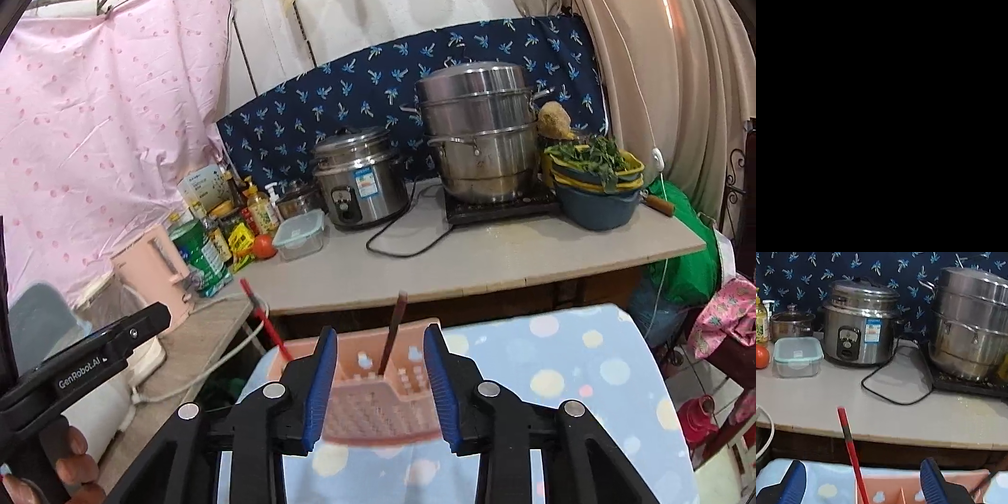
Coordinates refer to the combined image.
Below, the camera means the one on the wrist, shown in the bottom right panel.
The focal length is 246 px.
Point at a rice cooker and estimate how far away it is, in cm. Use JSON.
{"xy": [861, 326], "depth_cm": 71.3}
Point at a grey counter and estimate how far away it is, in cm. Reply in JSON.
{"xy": [942, 406], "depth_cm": 65.6}
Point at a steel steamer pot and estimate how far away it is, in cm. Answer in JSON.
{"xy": [977, 326], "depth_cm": 60.2}
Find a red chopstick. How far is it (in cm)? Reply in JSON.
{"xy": [855, 459], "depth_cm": 28.3}
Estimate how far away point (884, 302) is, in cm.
71.4
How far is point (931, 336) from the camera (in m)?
0.75
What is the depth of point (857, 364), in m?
0.78
